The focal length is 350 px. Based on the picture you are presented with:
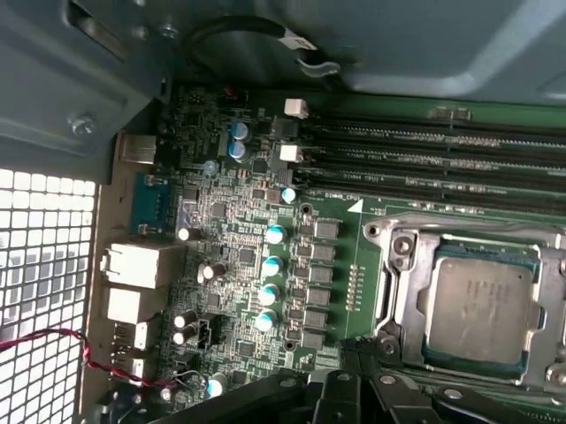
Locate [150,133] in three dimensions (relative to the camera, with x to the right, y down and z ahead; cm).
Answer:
(-6.4, -4.2, 17.2)

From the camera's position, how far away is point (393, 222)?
0.16 metres

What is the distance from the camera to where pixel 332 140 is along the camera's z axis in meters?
0.16

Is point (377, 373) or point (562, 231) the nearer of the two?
point (377, 373)

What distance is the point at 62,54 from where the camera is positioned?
90 mm

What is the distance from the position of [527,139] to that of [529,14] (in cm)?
6.7

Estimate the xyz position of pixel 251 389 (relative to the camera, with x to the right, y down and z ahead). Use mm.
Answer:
(-9, 50, 102)

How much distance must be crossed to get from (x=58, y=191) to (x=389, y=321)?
144 mm

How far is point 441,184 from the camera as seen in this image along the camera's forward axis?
0.16m

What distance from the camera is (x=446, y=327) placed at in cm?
15.0

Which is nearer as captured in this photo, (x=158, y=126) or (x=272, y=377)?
(x=272, y=377)

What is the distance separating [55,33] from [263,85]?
9.7cm

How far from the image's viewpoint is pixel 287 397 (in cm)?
10.3

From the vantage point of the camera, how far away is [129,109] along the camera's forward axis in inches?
4.87

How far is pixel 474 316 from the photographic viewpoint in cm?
14.8

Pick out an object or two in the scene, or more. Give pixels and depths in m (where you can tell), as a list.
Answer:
- cpu cover [400, 283]: 0.155 m
- red-black wire [55, 333]

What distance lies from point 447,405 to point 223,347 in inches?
4.29

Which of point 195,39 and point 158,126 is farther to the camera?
point 158,126
